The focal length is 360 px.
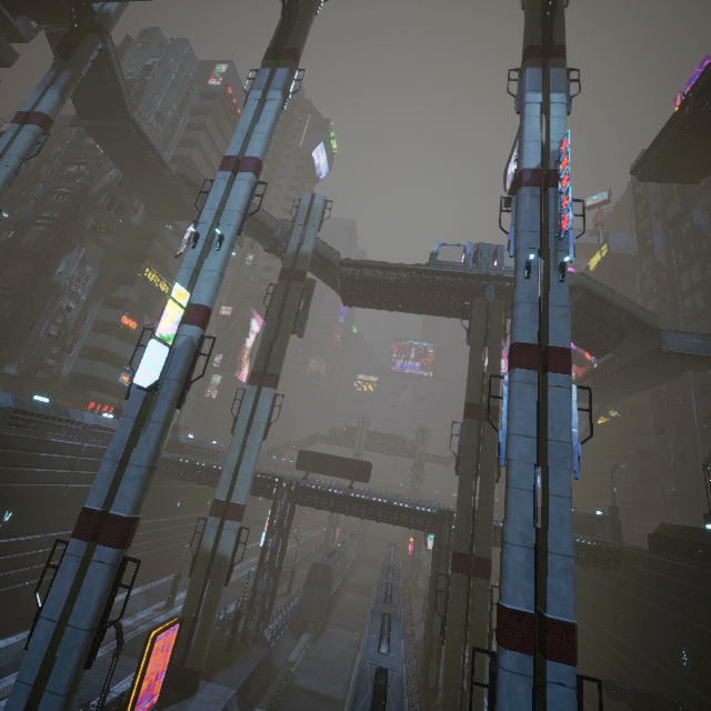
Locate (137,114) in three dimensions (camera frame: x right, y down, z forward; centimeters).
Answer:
(-2508, -2763, 4084)

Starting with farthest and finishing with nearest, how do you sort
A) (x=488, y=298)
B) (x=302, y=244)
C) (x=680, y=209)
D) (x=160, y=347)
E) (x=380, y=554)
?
(x=380, y=554), (x=680, y=209), (x=302, y=244), (x=488, y=298), (x=160, y=347)

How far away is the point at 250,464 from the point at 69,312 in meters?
26.1

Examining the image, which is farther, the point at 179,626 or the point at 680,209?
the point at 680,209

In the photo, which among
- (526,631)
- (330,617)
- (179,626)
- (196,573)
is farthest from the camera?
(330,617)

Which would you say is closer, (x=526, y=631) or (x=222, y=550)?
(x=526, y=631)

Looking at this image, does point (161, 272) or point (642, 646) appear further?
point (161, 272)

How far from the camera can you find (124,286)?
4003cm

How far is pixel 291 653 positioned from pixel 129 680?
11625mm

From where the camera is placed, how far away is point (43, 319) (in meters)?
32.4

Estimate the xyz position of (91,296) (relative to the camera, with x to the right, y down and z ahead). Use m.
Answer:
(-28.50, -6.42, 38.41)

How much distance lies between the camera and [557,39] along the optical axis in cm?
1973

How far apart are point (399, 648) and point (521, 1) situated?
1631 inches

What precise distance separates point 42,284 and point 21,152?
1602cm

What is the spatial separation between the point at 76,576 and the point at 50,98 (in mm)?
28492

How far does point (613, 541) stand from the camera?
3016 centimetres

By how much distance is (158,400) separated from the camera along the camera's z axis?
48.8ft

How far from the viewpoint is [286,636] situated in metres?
30.3

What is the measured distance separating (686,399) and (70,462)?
182 ft

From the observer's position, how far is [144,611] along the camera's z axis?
94.9 ft

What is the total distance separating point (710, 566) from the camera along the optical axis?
66.5ft

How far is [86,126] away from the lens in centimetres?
3145

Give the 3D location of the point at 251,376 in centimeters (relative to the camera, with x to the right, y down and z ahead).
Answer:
(-771, 153, 2639)
